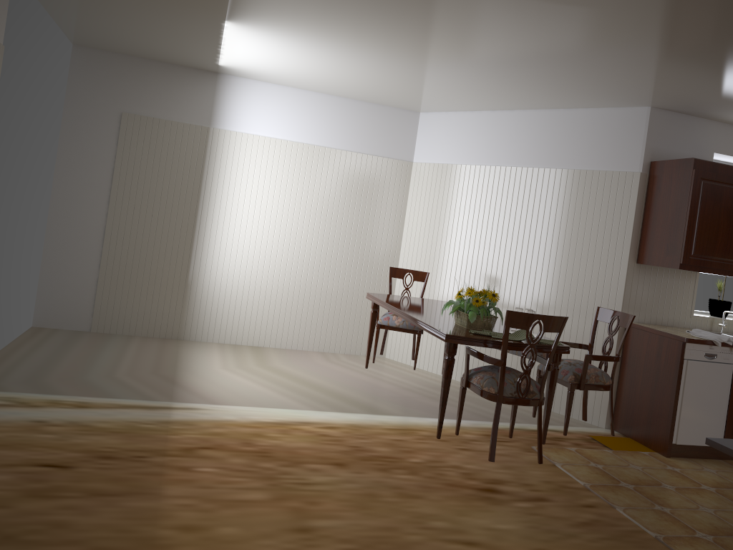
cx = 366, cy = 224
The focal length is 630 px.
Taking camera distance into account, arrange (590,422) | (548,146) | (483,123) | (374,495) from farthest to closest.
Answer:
(483,123), (548,146), (590,422), (374,495)

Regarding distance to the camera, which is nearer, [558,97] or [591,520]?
[591,520]

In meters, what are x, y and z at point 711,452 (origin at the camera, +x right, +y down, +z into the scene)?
(2.36, 1.56, 4.32)

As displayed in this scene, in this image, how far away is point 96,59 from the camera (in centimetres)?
550

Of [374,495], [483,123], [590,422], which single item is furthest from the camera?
[483,123]

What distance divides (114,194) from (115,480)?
10.9 ft

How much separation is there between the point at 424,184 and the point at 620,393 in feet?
8.38

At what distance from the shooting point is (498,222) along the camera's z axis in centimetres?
555

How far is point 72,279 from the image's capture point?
5.50 metres

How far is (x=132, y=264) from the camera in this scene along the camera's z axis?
5.62 m

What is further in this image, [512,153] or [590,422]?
[512,153]

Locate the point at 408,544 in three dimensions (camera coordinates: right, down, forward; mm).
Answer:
(169, 1296, 2561)

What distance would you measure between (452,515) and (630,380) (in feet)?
7.71

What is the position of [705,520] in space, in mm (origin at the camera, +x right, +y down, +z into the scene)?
(1732, 1511, 3233)

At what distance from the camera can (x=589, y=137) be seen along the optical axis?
508cm

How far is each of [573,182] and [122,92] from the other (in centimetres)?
394

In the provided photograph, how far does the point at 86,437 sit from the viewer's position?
319 centimetres

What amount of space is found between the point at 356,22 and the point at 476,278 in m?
2.72

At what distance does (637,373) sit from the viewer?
4.59 metres

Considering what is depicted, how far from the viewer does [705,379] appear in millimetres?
4264

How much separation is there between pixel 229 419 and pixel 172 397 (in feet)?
1.62

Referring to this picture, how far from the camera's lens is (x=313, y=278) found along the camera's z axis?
19.8ft

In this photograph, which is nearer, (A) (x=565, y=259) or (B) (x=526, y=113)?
(A) (x=565, y=259)
